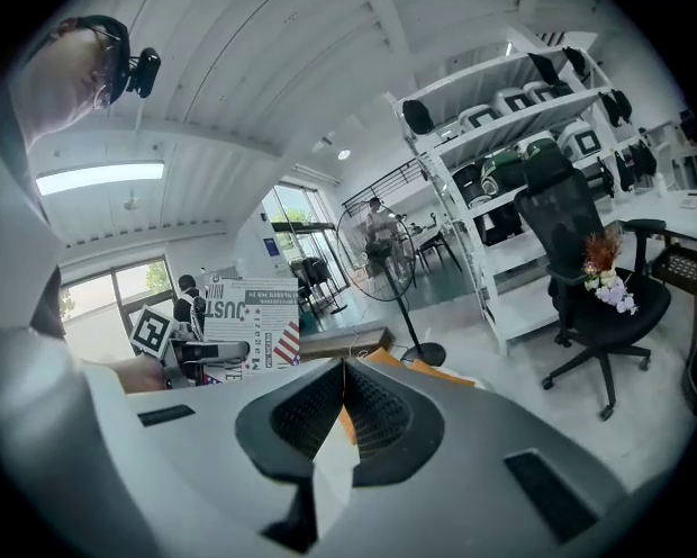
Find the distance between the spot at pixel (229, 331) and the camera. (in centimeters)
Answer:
Estimated at 25.0 centimeters.
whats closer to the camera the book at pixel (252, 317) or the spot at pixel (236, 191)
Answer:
The book at pixel (252, 317), it seems.
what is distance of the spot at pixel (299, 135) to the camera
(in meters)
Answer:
About 1.630 meters from the camera.
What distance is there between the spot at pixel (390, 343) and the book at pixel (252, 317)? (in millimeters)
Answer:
Approximately 1902 millimeters.
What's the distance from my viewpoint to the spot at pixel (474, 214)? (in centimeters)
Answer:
Its depth is about 81.8 centimeters.
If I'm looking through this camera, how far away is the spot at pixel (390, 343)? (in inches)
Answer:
About 75.3 inches.
